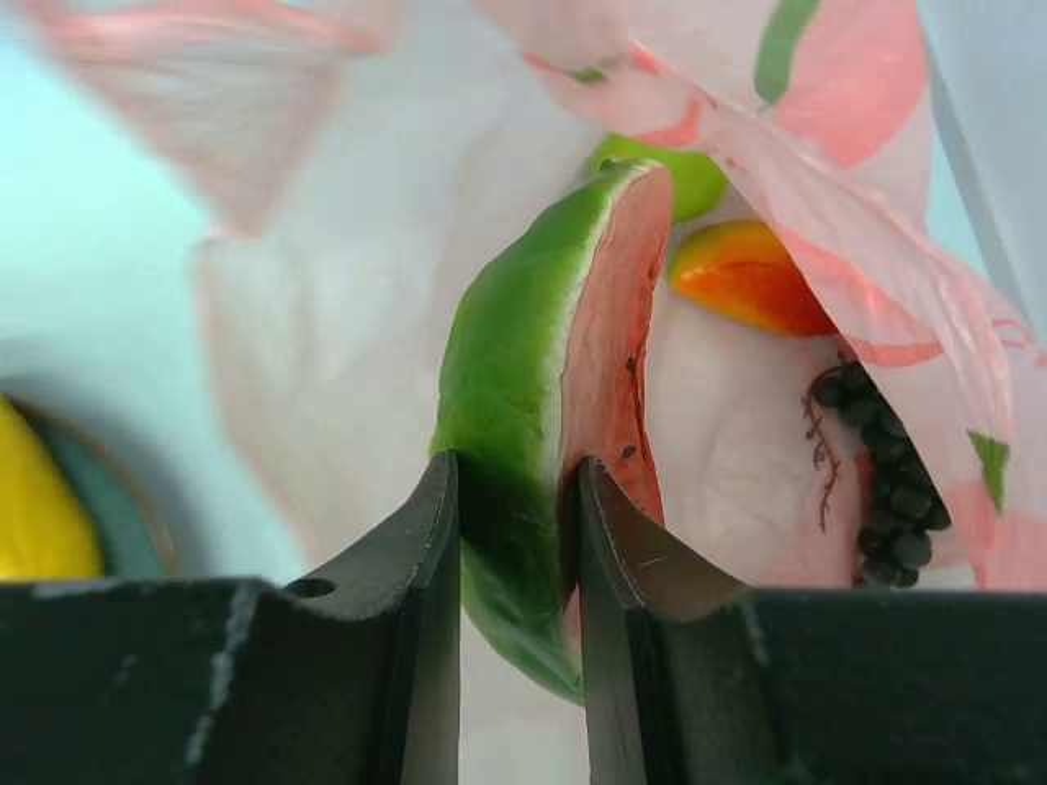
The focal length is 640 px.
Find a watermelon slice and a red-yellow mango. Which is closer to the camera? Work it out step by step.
Watermelon slice: at (548, 376), depth ≈ 12.7 cm
Red-yellow mango: at (745, 275), depth ≈ 34.7 cm
Compare the depths: 12.7 < 34.7
Closer: watermelon slice
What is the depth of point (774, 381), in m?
0.365
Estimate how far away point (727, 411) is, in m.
0.357
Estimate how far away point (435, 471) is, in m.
0.129
